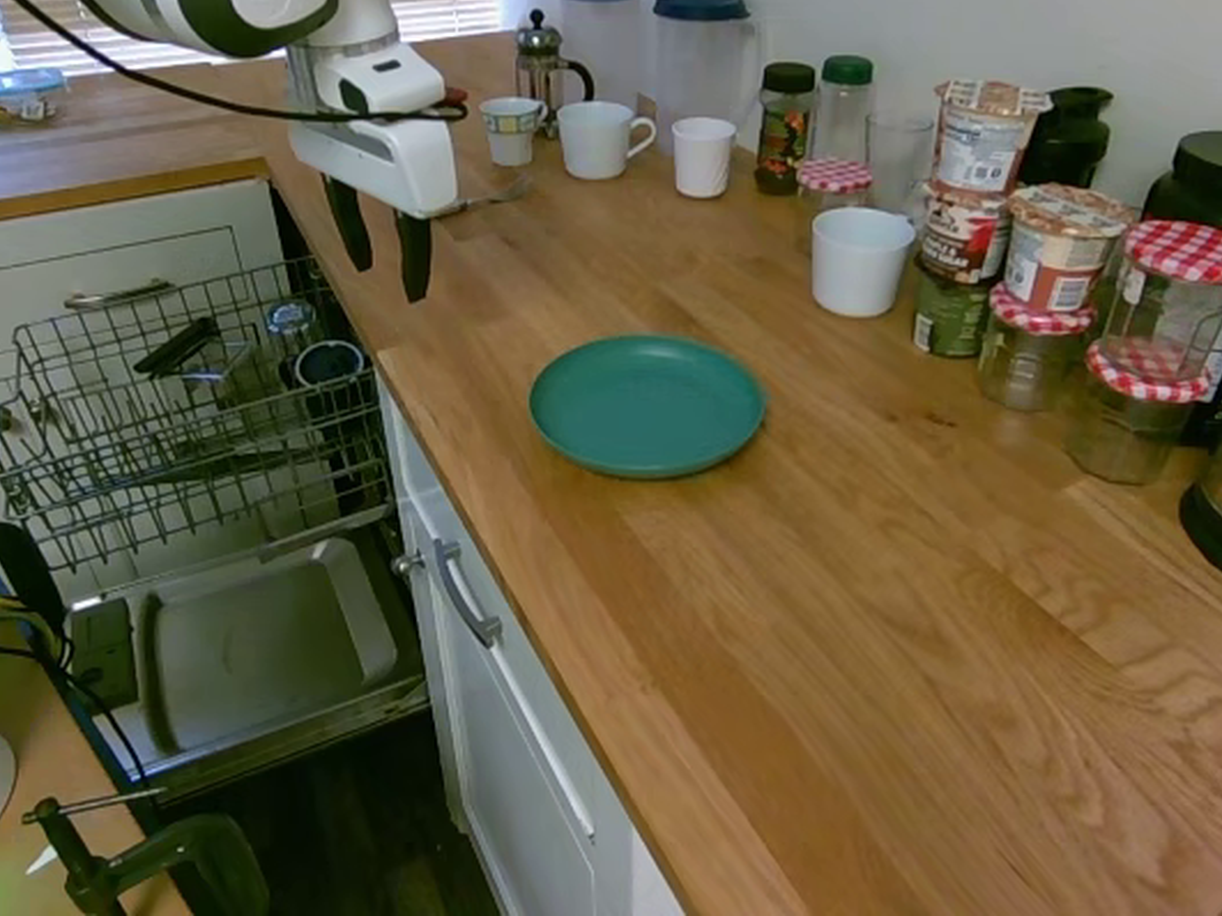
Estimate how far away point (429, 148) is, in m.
0.66
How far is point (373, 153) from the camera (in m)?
0.69
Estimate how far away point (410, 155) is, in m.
0.65
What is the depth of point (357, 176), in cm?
72.2
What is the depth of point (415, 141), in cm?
65.4
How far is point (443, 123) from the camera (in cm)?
67.0
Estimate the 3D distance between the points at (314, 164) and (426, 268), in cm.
13.7
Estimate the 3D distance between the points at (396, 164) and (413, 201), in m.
0.03
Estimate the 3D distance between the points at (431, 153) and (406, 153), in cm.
2.1
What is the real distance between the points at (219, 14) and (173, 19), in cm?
3.4
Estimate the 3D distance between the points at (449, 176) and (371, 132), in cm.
6.5
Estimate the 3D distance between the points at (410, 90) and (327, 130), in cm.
12.3
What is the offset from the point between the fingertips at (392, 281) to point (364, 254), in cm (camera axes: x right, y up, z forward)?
-3.0, 2.7, 1.6
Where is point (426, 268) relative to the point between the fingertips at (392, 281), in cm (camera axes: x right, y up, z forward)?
4.1, 0.8, -4.3
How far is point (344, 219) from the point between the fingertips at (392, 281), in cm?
6.9
